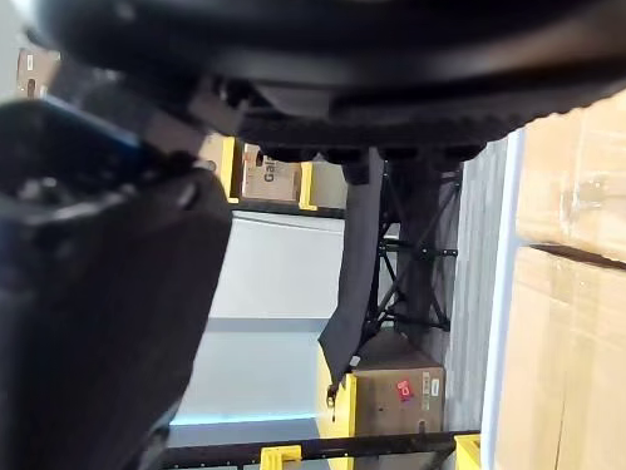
**What distance separates the spot at <264, 0> from the camera? Tell me briefly.**
It's 0.047m away.

**How far into the scene is the spot at <310, 129>, counting from the camera? Tell me briefly.**
About 0.071m.

**If I drew a straight line from the spot at <264, 0> to the spot at <166, 135>, how long would it be? Tell me briefly.**
About 0.027m apart.

**Guess how far the spot at <560, 260> is from the lens. Tell me briefly.**
0.294m from the camera.

